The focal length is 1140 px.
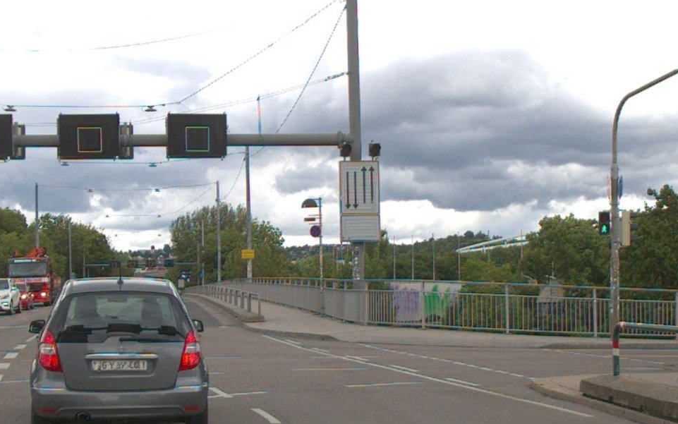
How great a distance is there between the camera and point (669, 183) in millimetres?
36463

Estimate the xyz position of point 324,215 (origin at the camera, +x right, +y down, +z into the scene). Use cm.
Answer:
(-53, 13, 4056)

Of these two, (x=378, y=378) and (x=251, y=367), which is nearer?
(x=378, y=378)

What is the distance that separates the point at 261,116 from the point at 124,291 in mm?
25358

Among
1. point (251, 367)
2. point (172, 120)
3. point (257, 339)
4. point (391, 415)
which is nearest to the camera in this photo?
point (391, 415)

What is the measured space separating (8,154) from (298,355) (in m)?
14.0

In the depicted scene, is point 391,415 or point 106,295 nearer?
point 106,295

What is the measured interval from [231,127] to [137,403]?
998 inches

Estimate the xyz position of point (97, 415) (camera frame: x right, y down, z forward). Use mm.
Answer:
(-2200, 1762, 10193)

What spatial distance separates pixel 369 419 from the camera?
12.8 metres

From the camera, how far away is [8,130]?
111ft

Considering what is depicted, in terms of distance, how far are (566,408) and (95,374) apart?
647cm

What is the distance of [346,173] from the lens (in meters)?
35.6

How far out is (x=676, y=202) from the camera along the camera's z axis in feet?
120

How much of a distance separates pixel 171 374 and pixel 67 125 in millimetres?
24921

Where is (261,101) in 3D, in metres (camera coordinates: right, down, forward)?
(-2.45, -3.28, 35.85)

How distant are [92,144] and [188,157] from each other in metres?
3.04

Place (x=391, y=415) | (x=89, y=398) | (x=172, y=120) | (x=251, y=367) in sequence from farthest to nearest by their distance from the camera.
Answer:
(x=172, y=120)
(x=251, y=367)
(x=391, y=415)
(x=89, y=398)

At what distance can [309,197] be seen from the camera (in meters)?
40.3

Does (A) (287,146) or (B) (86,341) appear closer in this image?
(B) (86,341)

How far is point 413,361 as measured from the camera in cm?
2238

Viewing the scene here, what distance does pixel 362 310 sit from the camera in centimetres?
3393

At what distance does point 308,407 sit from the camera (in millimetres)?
14084
